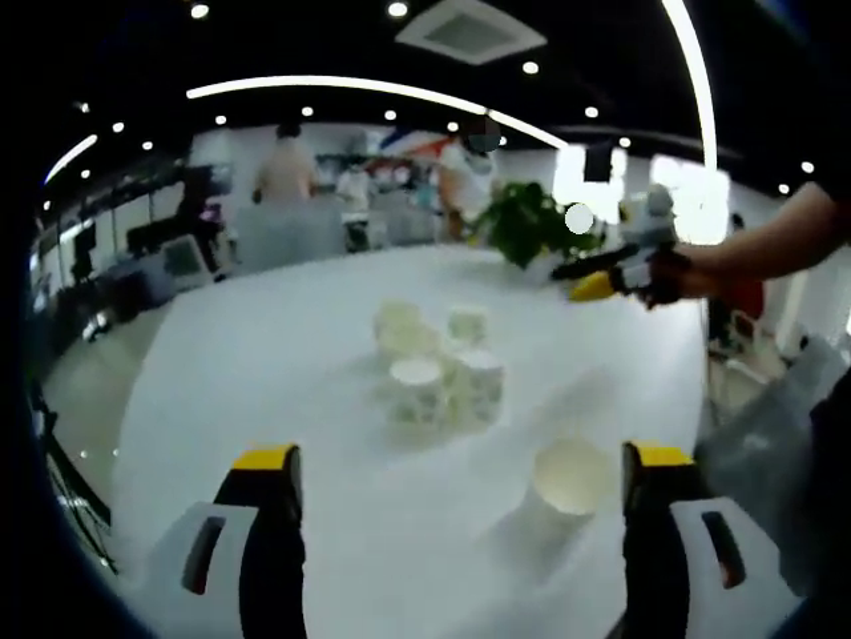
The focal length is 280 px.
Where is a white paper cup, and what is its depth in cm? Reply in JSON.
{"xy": [418, 405], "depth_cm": 26.6}
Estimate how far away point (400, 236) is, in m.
2.691
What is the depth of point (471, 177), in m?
1.475
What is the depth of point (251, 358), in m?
0.394
